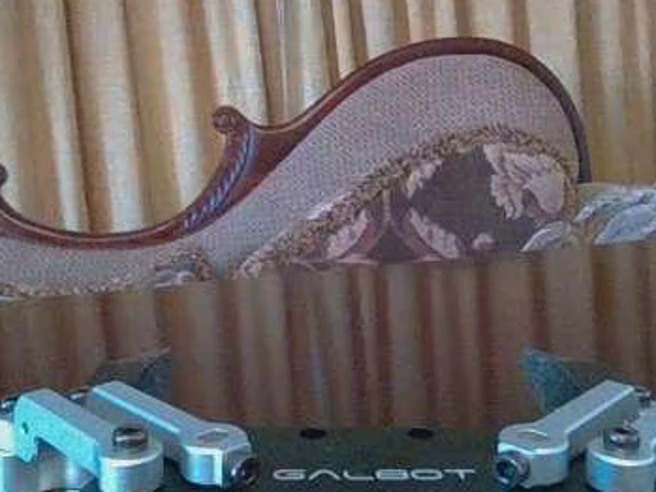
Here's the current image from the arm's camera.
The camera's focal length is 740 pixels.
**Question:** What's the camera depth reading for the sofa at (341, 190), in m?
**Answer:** 1.47

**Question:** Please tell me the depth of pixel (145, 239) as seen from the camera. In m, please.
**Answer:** 1.67

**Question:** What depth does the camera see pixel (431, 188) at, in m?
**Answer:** 1.41

